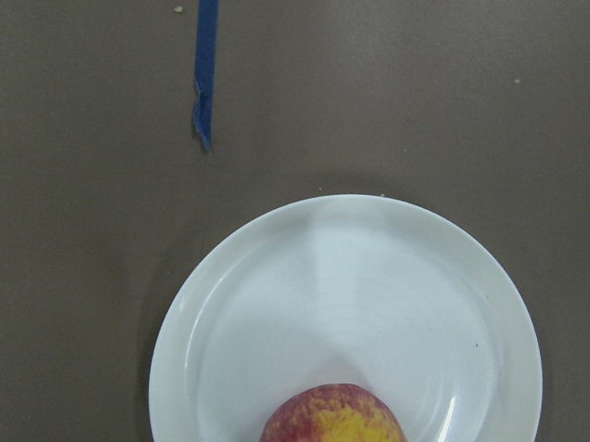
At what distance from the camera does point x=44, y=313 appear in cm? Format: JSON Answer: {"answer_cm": 20.2}
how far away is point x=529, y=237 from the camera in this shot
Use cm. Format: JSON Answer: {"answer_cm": 21.4}
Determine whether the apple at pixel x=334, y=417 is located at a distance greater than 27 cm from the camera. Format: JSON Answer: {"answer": false}
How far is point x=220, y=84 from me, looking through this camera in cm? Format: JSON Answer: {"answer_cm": 20.3}
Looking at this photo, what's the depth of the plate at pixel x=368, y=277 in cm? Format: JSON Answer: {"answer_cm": 20.5}
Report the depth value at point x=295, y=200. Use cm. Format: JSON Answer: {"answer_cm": 20.7}
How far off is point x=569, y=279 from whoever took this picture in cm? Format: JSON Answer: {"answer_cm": 21.5}
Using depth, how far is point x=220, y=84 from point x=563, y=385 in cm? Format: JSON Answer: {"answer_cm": 22.7}
